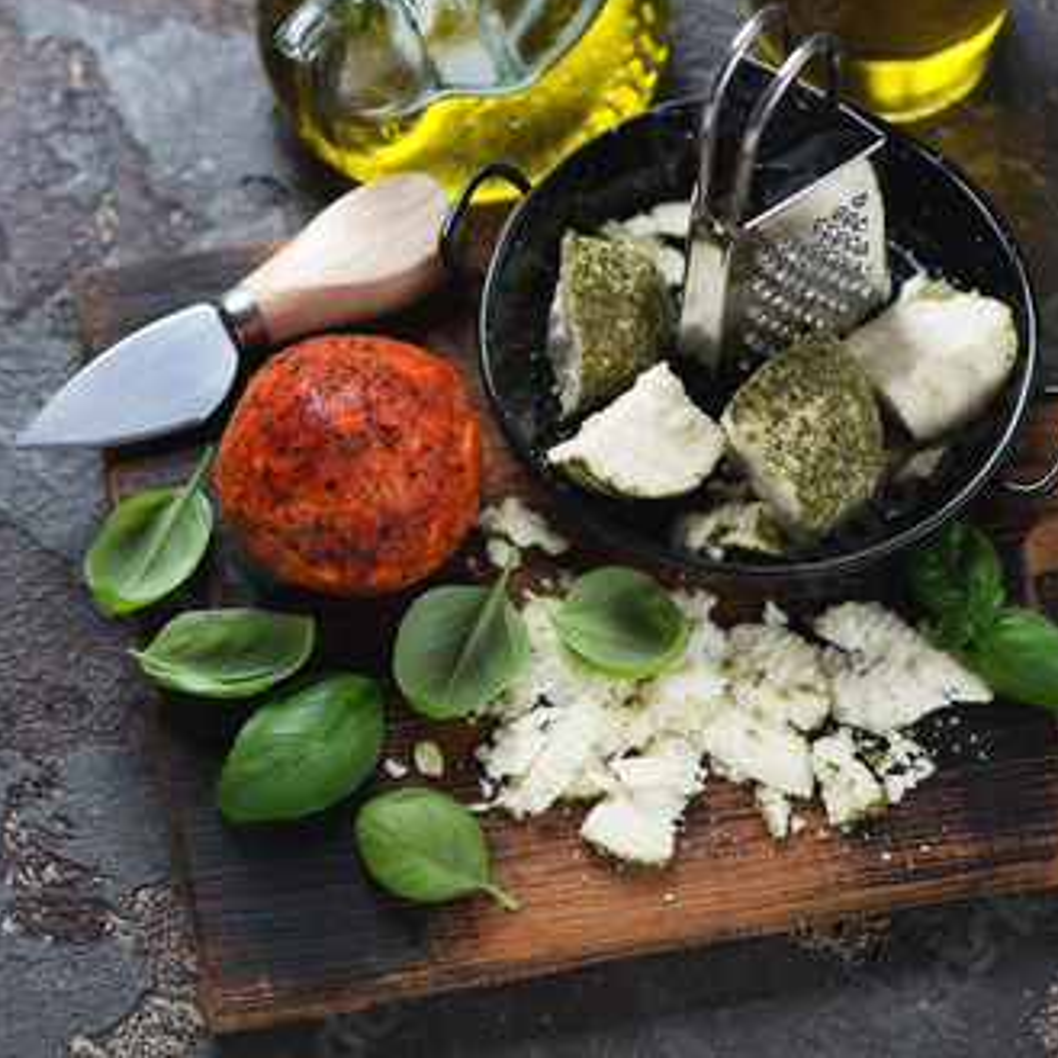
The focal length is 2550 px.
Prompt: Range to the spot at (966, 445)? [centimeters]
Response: 76.7 cm

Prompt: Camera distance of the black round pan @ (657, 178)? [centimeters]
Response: 80.8 cm

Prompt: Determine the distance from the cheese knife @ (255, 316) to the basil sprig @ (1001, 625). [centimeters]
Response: 24.3 cm

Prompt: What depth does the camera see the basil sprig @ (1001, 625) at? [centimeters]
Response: 74.5 cm

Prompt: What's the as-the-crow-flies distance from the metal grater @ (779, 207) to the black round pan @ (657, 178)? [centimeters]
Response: 10.2 cm

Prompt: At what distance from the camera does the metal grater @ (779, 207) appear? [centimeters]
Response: 71.1 cm

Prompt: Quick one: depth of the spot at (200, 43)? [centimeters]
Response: 88.0 cm

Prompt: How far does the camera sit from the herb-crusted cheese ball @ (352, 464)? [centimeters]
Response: 71.9 cm

